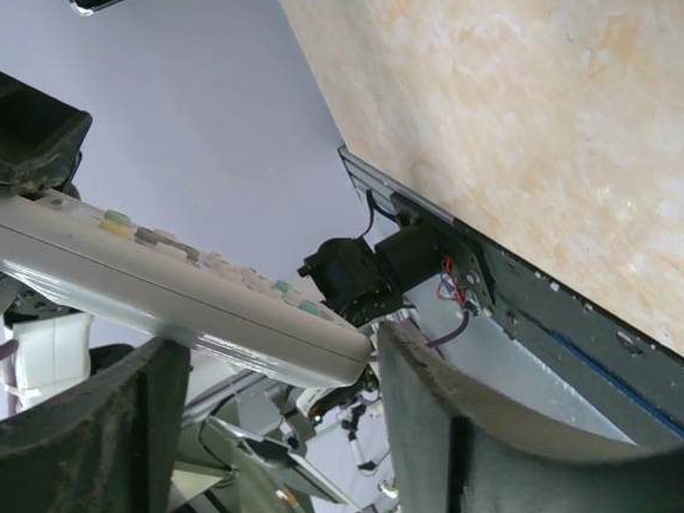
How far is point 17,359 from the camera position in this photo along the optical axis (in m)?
0.33

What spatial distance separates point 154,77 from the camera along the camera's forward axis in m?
0.69

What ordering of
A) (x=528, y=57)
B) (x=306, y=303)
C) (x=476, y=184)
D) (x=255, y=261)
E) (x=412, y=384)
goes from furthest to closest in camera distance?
1. (x=255, y=261)
2. (x=476, y=184)
3. (x=528, y=57)
4. (x=306, y=303)
5. (x=412, y=384)

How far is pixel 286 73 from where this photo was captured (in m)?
0.75

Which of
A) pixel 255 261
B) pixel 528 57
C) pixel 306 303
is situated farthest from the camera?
pixel 255 261

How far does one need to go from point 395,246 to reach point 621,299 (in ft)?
0.86

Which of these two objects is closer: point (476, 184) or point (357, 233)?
point (476, 184)

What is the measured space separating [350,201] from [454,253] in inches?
14.29

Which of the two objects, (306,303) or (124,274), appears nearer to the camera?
(124,274)

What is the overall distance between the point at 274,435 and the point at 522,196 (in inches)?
27.92

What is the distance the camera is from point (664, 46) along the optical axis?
0.20 m

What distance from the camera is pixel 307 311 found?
5.27 inches

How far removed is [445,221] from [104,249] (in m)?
0.46

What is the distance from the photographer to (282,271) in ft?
2.87

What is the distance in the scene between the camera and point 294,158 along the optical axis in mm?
804

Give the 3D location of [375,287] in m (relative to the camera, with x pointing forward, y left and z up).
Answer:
(0.521, -0.032, -0.032)

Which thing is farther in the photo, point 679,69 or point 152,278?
point 679,69

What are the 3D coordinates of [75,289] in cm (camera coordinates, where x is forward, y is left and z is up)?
(10.6, 5.8, -0.7)

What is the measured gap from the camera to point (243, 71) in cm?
72.7

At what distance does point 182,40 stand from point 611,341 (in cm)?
62.7

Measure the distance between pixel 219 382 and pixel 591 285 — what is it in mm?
683

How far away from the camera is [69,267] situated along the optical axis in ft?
0.34

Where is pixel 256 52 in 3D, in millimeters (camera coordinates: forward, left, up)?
(723, 123, 292)
